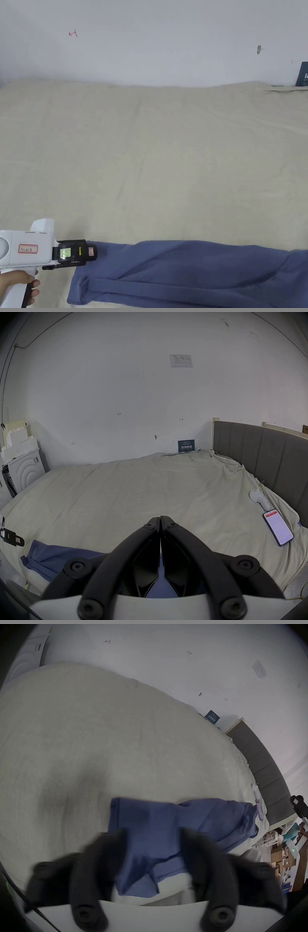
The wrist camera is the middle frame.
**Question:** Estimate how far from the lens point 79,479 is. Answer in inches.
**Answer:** Point 79,479 sits about 32.5 inches away.

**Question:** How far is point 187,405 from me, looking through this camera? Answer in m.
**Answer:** Somewhere near 1.045 metres.

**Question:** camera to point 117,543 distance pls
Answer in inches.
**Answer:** Its depth is about 13.3 inches.

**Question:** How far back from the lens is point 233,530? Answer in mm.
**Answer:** About 303 millimetres.

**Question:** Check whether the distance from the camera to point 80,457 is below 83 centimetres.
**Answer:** No

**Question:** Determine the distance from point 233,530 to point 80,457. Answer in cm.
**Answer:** About 153.8 centimetres apart.

